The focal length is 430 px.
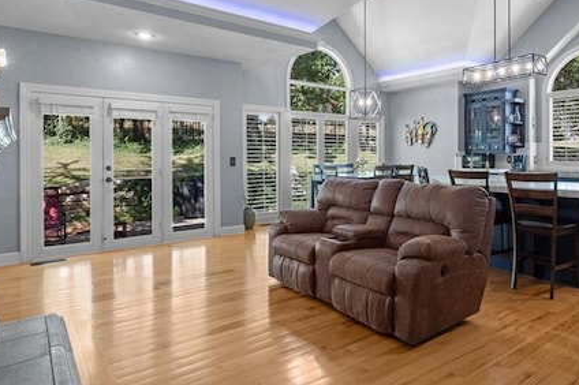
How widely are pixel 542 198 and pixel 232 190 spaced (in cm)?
467

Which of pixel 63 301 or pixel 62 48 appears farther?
pixel 62 48

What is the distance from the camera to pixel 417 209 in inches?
136

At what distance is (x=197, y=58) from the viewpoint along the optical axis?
6.50 m

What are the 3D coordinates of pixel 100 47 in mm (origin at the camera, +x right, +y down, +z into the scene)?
(-2471, -1930, 5775)

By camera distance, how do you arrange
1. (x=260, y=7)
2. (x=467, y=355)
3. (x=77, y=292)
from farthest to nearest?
(x=260, y=7), (x=77, y=292), (x=467, y=355)

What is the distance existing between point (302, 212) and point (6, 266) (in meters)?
3.56

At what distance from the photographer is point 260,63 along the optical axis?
6.89 metres

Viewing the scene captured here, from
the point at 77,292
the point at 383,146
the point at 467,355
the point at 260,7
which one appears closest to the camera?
the point at 467,355

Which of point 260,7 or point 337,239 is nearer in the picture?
point 337,239

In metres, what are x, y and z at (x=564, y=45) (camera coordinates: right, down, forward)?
(4.82, -2.56, 6.86)

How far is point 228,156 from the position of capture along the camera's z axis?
7012 mm

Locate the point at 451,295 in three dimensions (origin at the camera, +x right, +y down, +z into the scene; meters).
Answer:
(1.13, 0.71, 2.91)

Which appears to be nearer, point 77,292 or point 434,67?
point 77,292

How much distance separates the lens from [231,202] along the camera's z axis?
23.2ft

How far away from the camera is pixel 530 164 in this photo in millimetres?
7318

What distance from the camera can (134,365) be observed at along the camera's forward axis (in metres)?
2.79

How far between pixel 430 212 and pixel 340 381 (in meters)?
1.52

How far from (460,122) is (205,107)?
16.1 feet

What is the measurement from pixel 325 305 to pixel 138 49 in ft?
14.7

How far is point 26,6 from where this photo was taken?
4.46 m

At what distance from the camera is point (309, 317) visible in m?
3.38

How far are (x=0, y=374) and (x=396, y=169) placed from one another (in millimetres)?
4827
